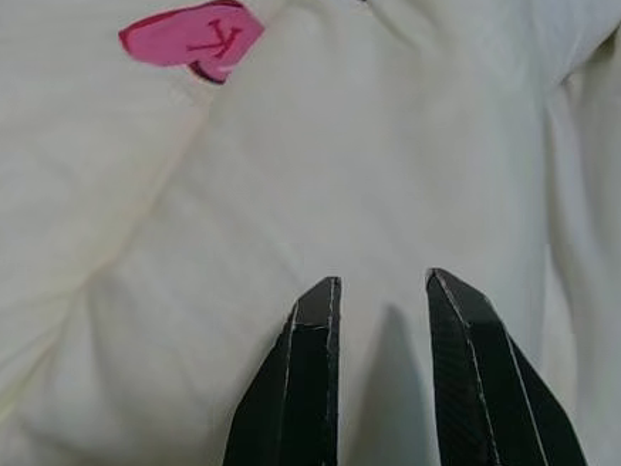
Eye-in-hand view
i need the depth for the point at 449,269
Tell me briefly. About 136 millimeters from the camera.
the point at 219,294 vs the point at 182,108, which is further away
Tell me briefly. The point at 182,108 lies farther out.
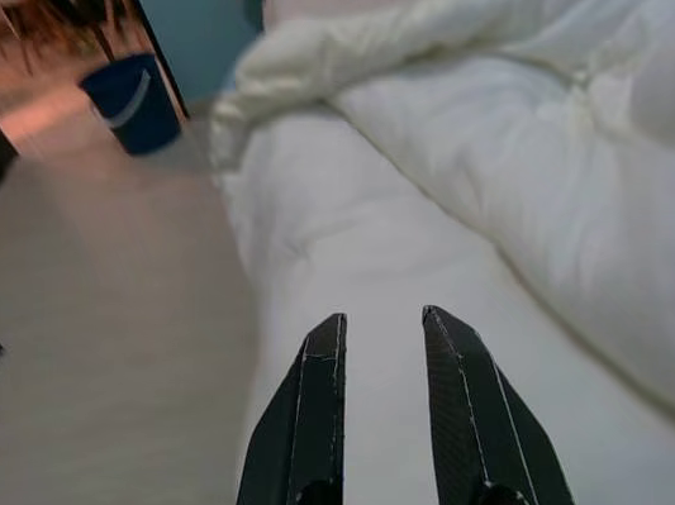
i need the depth for the point at 289,420
Tell me briefly. About 77 millimeters from the camera.
the point at 262,467 vs the point at 476,293, which is further away
Tell me briefly. The point at 476,293 lies farther out.
